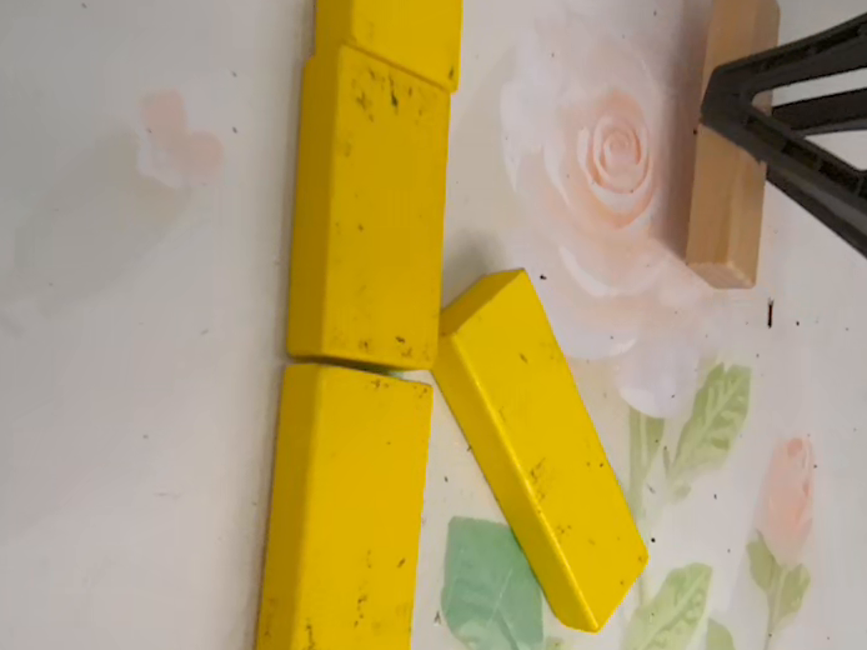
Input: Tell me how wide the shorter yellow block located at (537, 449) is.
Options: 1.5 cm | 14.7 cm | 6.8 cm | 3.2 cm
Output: 3.2 cm
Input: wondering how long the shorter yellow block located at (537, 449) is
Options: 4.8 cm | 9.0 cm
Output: 9.0 cm
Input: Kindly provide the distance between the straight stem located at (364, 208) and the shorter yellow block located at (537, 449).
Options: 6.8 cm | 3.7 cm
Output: 6.8 cm
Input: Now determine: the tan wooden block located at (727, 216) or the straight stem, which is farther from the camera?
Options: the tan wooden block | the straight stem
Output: the tan wooden block
